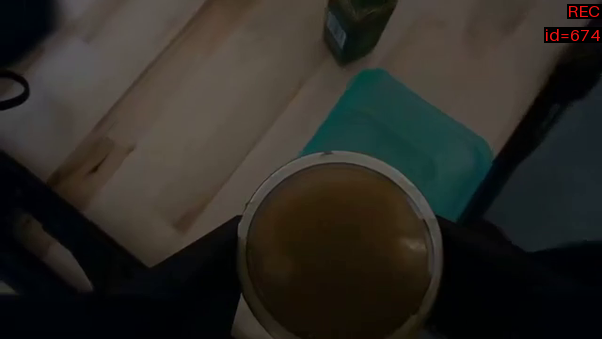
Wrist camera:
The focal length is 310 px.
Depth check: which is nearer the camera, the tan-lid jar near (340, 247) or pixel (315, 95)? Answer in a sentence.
That would be the tan-lid jar near (340, 247).
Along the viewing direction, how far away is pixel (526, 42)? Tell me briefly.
Estimated at 0.323 m.
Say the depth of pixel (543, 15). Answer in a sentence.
The depth is 0.326 m.
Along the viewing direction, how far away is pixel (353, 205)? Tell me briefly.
Close to 0.090 m.
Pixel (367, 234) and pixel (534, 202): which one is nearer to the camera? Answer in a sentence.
Pretty sure it's pixel (367, 234).
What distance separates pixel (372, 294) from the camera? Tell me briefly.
Somewhere near 0.086 m.
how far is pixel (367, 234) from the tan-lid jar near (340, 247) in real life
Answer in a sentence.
I'd say 0.009 m.
